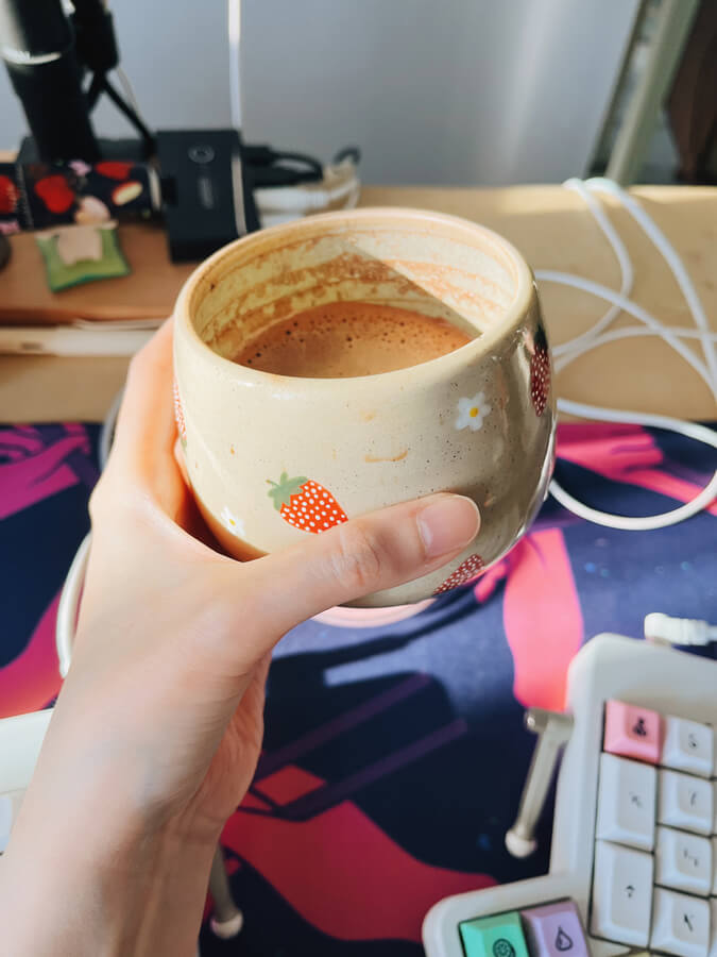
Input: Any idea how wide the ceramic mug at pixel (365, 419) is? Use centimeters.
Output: Approximately 9.1 centimeters.
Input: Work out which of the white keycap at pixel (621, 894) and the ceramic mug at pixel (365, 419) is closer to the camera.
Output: The ceramic mug.
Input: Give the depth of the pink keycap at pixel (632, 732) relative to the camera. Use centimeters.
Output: Approximately 29.3 centimeters.
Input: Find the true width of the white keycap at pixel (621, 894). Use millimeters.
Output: Approximately 16 millimeters.
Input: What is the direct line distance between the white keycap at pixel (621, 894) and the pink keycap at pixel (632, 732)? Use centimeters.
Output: Approximately 4.4 centimeters.
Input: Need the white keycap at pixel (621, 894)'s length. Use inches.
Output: Approximately 1.1 inches.
